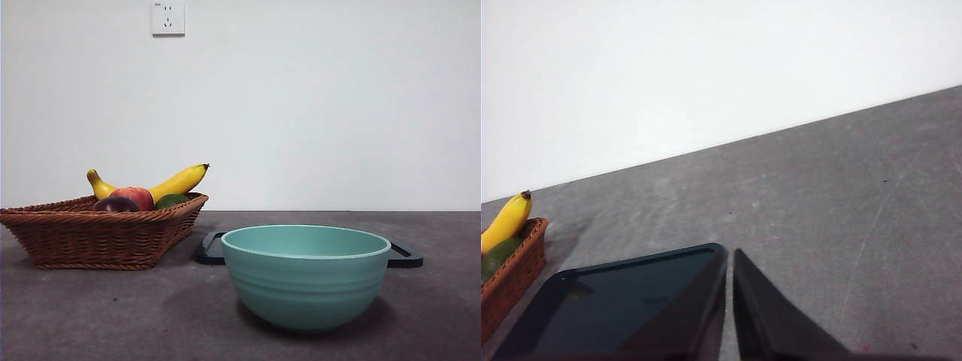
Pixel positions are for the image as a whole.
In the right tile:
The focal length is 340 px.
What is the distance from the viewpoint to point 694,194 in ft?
1.970

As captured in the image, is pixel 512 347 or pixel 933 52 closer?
pixel 512 347

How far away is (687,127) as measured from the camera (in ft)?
2.473

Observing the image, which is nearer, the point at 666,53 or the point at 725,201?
the point at 725,201

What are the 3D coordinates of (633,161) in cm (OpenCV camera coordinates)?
(-22.3, -4.3, 80.3)

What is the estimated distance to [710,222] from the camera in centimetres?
51.0

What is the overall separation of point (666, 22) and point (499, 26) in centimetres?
34.0

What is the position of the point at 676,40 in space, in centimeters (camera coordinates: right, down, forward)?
(-10.1, -27.4, 67.0)

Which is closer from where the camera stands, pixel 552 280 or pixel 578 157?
pixel 552 280

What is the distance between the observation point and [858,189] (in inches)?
18.65

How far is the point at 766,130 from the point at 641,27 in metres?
0.328

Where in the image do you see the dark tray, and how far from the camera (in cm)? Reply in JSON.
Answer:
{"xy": [624, 301], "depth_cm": 40.9}

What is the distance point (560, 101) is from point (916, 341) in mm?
761

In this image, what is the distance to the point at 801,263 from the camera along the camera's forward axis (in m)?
0.384

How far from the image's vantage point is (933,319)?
28.4 centimetres

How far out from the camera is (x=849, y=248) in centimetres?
38.3

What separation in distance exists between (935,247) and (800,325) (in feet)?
1.116

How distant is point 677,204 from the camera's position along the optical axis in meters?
0.584
